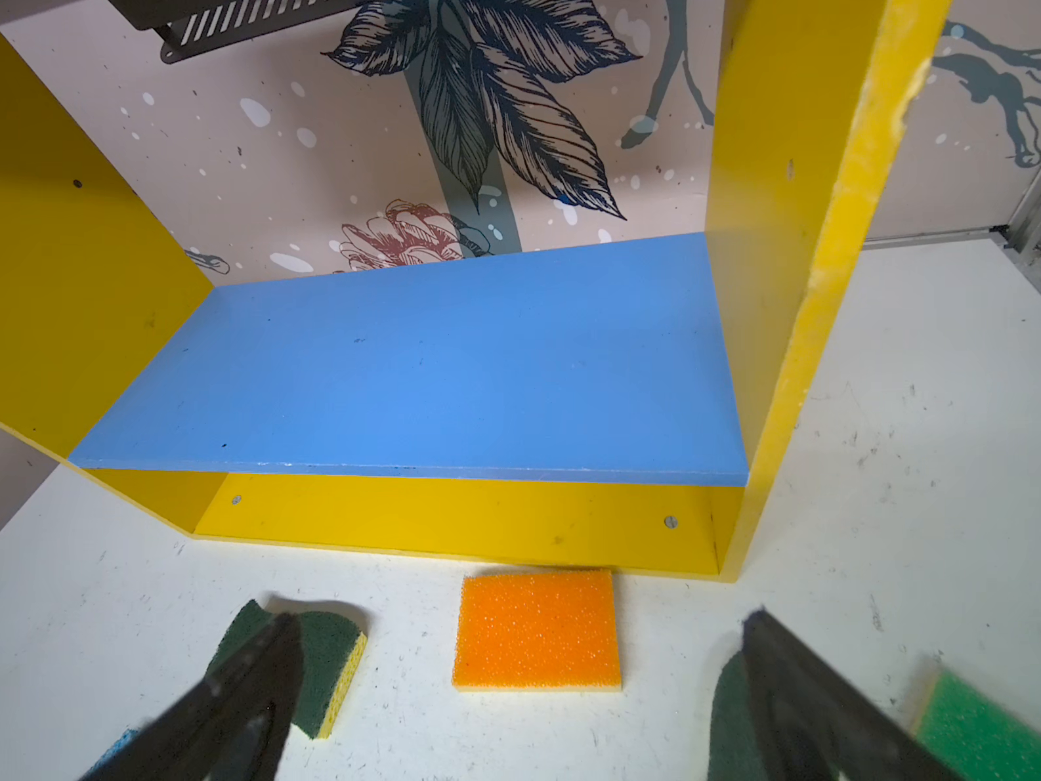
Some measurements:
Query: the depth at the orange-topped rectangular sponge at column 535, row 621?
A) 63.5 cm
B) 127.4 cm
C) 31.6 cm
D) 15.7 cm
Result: C)
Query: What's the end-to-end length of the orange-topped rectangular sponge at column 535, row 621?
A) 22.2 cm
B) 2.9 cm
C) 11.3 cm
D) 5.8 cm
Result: C)
